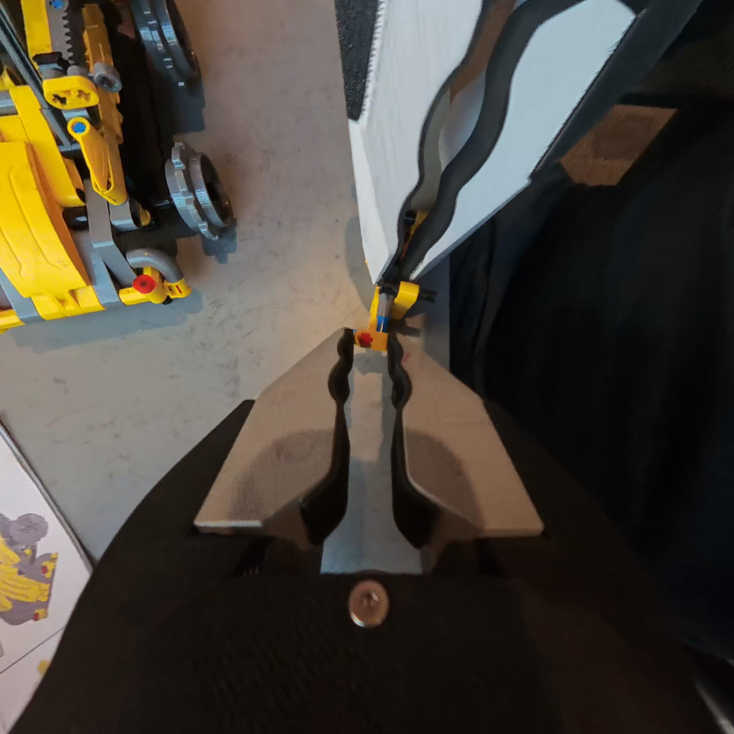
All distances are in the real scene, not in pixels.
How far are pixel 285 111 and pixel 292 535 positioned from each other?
21.1cm

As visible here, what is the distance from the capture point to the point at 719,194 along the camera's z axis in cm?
15.7

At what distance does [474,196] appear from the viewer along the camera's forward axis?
0.381ft

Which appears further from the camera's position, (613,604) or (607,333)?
(607,333)

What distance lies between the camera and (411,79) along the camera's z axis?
0.297 feet

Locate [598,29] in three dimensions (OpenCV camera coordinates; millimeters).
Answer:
(59, -85, 85)

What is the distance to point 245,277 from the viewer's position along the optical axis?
176 millimetres

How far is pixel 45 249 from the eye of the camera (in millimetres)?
130

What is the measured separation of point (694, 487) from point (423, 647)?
0.174m

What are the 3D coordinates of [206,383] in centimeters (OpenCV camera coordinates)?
(-8.0, 0.8, 17.0)

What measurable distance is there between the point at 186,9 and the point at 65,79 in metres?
0.125

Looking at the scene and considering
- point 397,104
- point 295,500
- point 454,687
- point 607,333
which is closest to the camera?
point 454,687

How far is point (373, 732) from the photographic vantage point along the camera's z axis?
3.9 centimetres

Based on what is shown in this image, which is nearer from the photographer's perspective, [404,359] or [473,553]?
[473,553]

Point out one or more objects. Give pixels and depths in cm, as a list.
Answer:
- grey table (274, 181): 18.1 cm

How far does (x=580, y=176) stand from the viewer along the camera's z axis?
3.059ft

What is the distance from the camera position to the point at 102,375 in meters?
0.167

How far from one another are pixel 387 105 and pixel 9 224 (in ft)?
0.461
